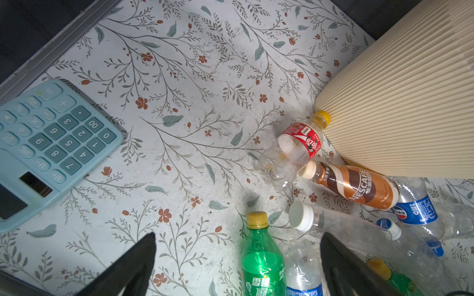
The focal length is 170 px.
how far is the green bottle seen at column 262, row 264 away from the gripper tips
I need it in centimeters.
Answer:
15 centimeters, roughly.
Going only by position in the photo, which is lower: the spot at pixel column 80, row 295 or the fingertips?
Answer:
The spot at pixel column 80, row 295 is lower in the photo.
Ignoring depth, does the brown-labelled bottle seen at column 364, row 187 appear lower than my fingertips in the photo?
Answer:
No.
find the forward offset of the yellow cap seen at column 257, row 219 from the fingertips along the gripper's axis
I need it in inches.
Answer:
4 inches more.
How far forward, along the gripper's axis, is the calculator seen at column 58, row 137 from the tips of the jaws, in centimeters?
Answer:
Something like 13 centimeters.
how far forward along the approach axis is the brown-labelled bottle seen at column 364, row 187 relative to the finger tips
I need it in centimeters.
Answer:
About 15 centimeters along the axis.
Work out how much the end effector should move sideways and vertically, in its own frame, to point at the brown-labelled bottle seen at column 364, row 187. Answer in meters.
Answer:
The sideways and vertical offset from the gripper's axis to the brown-labelled bottle seen at column 364, row 187 is 0.21 meters to the right and 0.09 meters down.
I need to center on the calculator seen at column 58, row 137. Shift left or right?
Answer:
Hmm, left.
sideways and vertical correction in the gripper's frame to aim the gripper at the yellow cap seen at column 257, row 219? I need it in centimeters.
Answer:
To center the yellow cap seen at column 257, row 219 on the tool axis, the gripper moves 3 centimeters to the right and 10 centimeters down.
